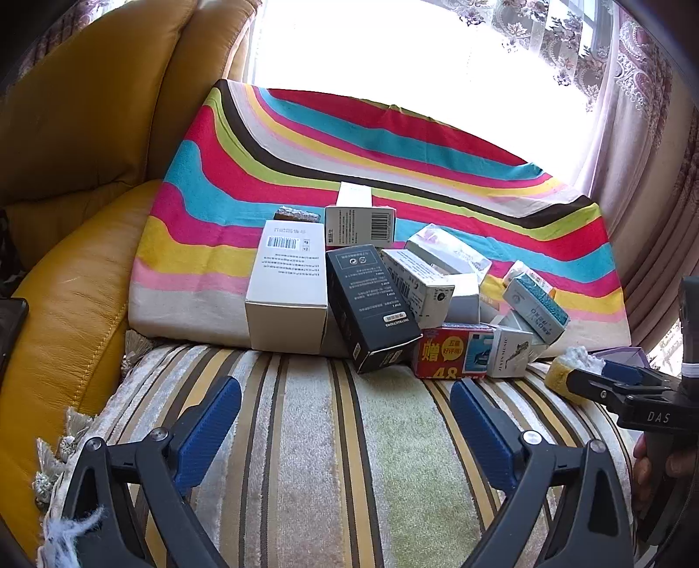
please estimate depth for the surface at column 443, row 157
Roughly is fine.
0.60 m

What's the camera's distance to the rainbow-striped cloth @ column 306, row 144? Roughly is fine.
0.48 m

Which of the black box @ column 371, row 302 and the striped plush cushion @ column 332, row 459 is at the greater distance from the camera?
the black box

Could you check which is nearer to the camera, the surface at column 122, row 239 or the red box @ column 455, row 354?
the red box @ column 455, row 354

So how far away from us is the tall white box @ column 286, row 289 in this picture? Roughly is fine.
0.16 m

